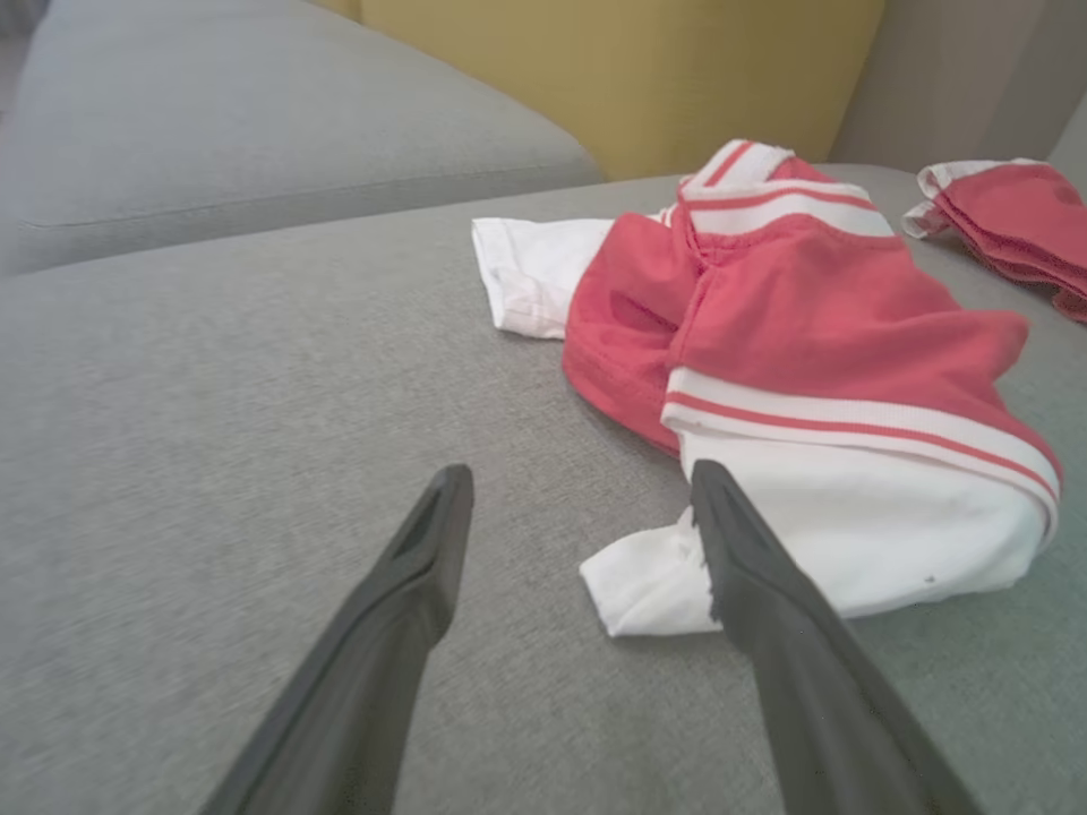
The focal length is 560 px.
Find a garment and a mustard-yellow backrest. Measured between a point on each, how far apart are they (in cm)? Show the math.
Garment: at (772, 346), depth ≈ 16.6 cm
Mustard-yellow backrest: at (661, 77), depth ≈ 56.6 cm
Gap in the image plane ≈ 31.1 cm
Depth gap = 56.6 − 16.6 = 40.0 cm
Total distance = √(gap in the image plane² + depth gap²) = √(31.1² + 40.0²) = 50.7 cm
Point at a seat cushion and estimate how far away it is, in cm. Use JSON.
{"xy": [163, 422], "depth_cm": 18.5}
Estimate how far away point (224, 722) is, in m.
0.121
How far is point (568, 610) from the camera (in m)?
0.150
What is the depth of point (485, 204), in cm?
35.4
